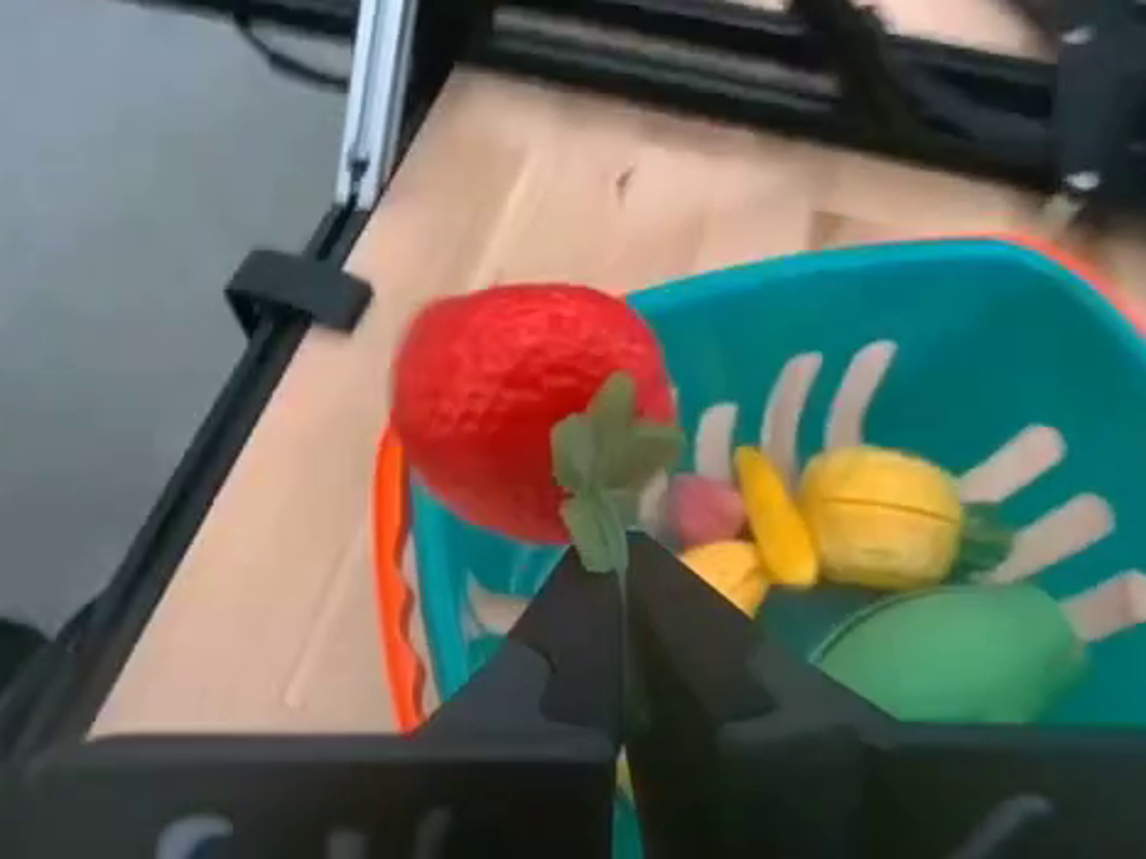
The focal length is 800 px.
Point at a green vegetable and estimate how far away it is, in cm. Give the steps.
Position in the image: (965, 644)
Edge pixels: (811, 652), (1083, 652)
Span in the image = 1083 - 811 = 272 px
Real span: about 7.9 cm
Distance from the camera = focal length * real span / span in the image = 800 * 7.9 / 272 = 23.2 cm
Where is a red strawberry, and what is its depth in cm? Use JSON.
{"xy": [511, 438], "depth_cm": 10.8}
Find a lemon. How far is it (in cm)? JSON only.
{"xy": [879, 514], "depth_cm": 26.1}
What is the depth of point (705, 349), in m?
0.248
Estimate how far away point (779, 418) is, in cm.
28.8
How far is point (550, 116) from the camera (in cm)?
41.0
